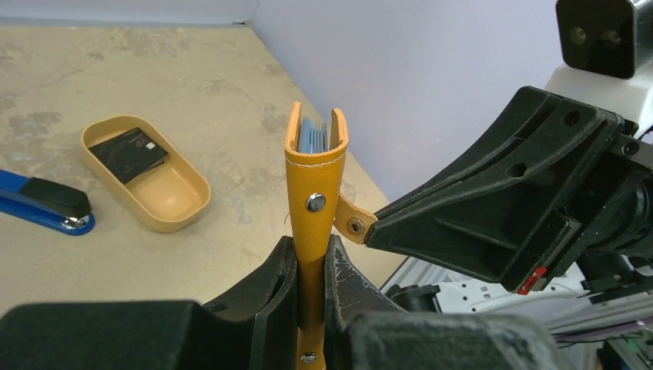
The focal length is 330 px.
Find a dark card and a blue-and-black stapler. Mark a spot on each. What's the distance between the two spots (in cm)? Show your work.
Dark card: pixel (127, 149), depth ≈ 48.2 cm
Blue-and-black stapler: pixel (46, 202), depth ≈ 37.2 cm
Gap across the image ≈ 7.7 cm
Depth gap = 48.2 - 37.2 = 11.0 cm
Total distance = √(gap across the image² + depth gap²) = √(7.7² + 11.0²) = 13.4 cm
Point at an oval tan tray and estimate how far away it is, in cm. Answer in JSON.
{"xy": [185, 220], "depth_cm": 46.6}
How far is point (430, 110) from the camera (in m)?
0.699
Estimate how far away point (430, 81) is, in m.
0.680
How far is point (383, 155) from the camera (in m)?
0.798
